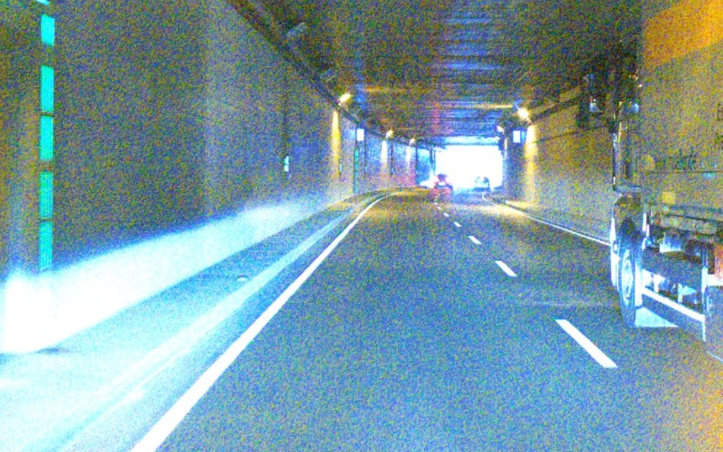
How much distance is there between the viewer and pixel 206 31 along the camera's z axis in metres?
16.6

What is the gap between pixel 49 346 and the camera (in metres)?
9.46

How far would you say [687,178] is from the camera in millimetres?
10376

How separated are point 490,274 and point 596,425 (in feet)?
37.8

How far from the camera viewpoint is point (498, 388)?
9.16 m

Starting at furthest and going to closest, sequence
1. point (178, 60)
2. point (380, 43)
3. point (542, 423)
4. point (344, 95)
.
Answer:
point (344, 95), point (380, 43), point (178, 60), point (542, 423)

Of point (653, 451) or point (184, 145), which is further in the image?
point (184, 145)

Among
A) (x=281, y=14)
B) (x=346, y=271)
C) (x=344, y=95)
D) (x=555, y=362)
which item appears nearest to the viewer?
(x=555, y=362)

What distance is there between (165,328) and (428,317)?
3.40 meters

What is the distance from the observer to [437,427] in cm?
766

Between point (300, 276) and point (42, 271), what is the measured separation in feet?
28.6

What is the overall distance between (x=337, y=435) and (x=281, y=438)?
0.33 metres

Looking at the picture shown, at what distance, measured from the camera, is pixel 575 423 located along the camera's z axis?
25.6ft

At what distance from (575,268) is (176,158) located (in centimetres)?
851

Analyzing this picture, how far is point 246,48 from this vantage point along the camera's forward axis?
20778mm

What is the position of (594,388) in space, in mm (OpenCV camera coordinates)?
(1671, 1111, 9092)

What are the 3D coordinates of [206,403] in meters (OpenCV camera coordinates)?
(-1.02, 1.11, 8.50)

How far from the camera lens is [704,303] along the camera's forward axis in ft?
35.3

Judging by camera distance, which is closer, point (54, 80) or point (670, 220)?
point (54, 80)

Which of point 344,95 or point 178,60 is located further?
point 344,95

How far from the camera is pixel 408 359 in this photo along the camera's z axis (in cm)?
1040

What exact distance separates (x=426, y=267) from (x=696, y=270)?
10315mm

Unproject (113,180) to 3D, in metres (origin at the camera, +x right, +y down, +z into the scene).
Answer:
(-2.19, -0.39, 11.42)
